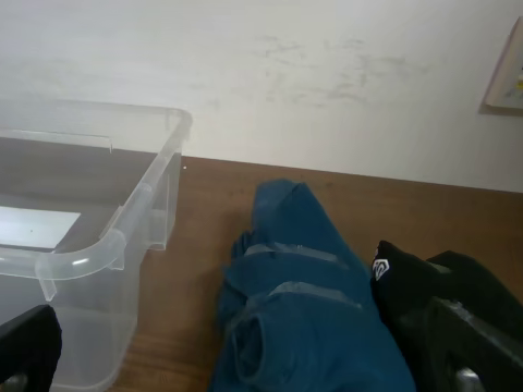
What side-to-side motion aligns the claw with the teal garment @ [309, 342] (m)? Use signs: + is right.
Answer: +0.046
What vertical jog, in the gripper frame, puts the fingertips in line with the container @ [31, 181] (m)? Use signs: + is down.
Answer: +0.102
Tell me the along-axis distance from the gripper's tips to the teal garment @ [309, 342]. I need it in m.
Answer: 0.076
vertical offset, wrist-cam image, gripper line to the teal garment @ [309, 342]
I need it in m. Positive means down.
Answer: +0.088
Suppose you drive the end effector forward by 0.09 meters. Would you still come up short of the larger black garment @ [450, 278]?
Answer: Yes
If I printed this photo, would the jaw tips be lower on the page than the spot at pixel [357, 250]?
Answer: Yes
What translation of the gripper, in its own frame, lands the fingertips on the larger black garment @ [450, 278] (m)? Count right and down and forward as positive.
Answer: +0.192, +0.121, +0.177
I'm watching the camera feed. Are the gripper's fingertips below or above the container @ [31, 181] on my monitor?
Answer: Below
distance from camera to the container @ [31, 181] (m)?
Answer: 0.456
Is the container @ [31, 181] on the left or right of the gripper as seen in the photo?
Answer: left
